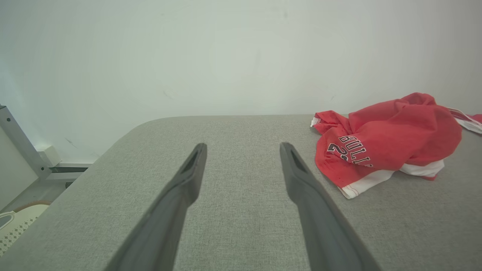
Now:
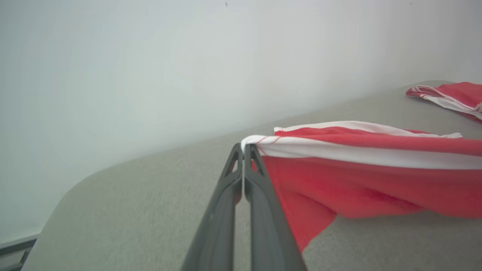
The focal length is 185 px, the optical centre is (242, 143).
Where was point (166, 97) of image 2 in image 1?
[222, 76]
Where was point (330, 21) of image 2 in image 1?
[374, 37]
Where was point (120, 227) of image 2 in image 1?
[172, 143]
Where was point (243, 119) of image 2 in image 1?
[278, 109]
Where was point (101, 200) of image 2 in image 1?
[160, 129]
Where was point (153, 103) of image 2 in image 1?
[210, 78]
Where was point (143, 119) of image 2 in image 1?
[200, 90]
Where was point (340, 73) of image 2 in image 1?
[378, 86]
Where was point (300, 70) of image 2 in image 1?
[338, 76]
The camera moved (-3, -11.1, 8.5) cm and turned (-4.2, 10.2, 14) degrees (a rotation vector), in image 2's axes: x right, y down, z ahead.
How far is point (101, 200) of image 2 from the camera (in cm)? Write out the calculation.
In image 1: (160, 129)
Lens distortion: small
With the camera's turn undone = (160, 129) rotated by (4.2, -10.2, -14) degrees = (114, 140)
Disparity in y = 140 - 200 = -60 px
Pixels from centre = 140 - 143 = -3 px
Depth = (focal length * move down - pixels from centre * move ahead) / disparity = (185 * (-11.1) - (-3) * 8.5) / (-60) = (-2053.5 - (-25.5)) / (-60) = -2028 / (-60) = 33.8 cm
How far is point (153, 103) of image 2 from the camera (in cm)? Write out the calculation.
In image 1: (210, 78)
Lens distortion: small
With the camera's turn undone = (210, 78) rotated by (4.2, -10.2, -14) degrees = (155, 73)
Disparity in y = 73 - 103 = -30 px
Pixels from centre = 73 - 143 = -70 px
Depth = (focal length * move down - pixels from centre * move ahead) / disparity = (185 * (-11.1) - (-70) * 8.5) / (-30) = (-2053.5 - (-595)) / (-30) = -1458.5 / (-30) = 48.6 cm
